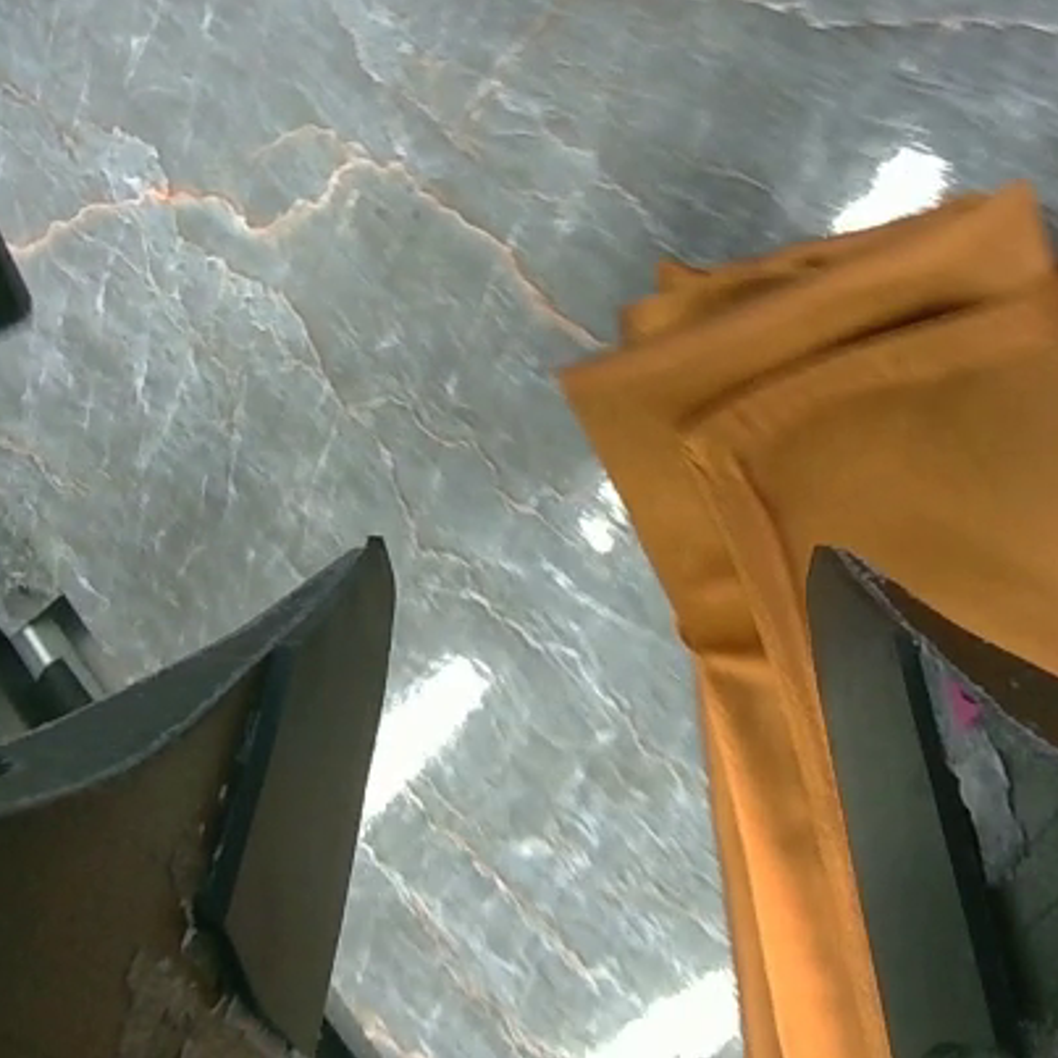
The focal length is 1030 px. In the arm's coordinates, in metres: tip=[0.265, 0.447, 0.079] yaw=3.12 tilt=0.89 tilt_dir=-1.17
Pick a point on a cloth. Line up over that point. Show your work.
Cloth: at (888, 392)
Spot straight below the gripper: (714, 527)
Error right in the image ≈ 0.030 m
Error up in the image ≈ 0.026 m
Image right, in the arm's axes = (cos(yaw), sin(yaw)) = (cos(3.12), sin(3.12)) = (-1.000, 0.022)
Image up, in the arm's axes = (-sin(yaw), cos(yaw)) = (-0.022, -1.000)
Move = error right * image right + error up * image up = 0.030 * (-1.000, 0.022) + 0.026 * (-0.022, -1.000) = (-0.031, -0.025) m
Goal = tip + move = (0.265, 0.447) + (-0.031, -0.025) = (0.234, 0.422) m
Length of the move = sqrt((-0.031)^2 + (-0.025)^2) = 0.040 m
Lined up before moving (within 0.02 m)? 0.040 >= 0.02, so no
